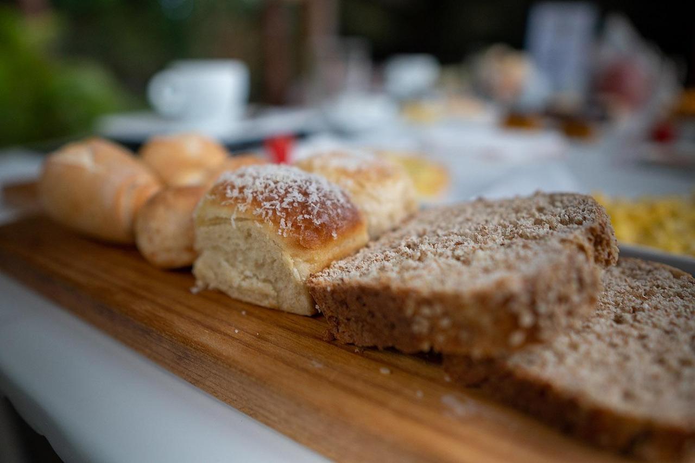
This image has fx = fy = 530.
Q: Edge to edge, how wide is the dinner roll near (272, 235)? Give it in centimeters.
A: It's about 6.4 centimeters across.
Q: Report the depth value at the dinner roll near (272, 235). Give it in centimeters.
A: I'd say 21.6 centimeters.
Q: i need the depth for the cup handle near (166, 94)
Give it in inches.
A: I'd estimate 18.7 inches.
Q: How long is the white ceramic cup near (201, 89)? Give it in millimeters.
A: 92 millimeters end to end.
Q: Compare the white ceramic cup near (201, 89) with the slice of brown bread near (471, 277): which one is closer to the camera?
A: The slice of brown bread is in front.
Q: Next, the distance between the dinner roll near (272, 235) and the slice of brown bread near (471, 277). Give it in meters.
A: Close to 0.083 meters.
